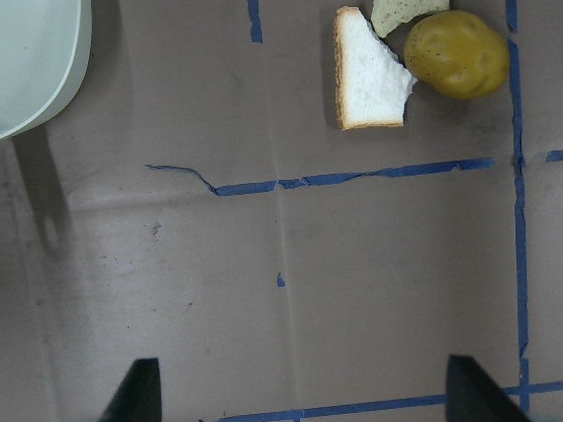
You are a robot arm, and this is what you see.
(1) How far into the scene is pixel (192, 389), counting from the camera in centimeters?
Solution: 48.3 centimeters.
(2) Between pixel (284, 322) and pixel (338, 378), how far is it in centimeters?
Solution: 8.1 centimeters.
(3) Estimate the distance between the camera and pixel (284, 322). (Unit: centimeters)
Solution: 47.5 centimeters.
(4) From this vantage point, how far off is pixel (265, 14) in centimeters?
Solution: 42.9 centimeters.
(5) Give me the range from the camera to pixel (345, 265). (Unit: centimeters)
Solution: 46.8 centimeters.
